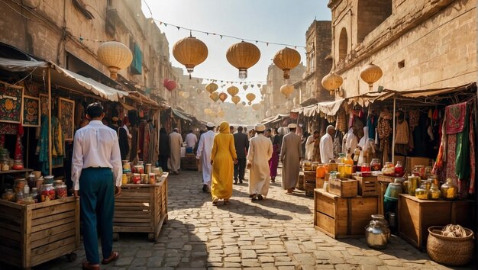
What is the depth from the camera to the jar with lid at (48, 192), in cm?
366.0
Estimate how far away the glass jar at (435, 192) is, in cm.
450.4
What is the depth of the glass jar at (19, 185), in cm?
366.0
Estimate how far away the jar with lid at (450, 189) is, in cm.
448.8
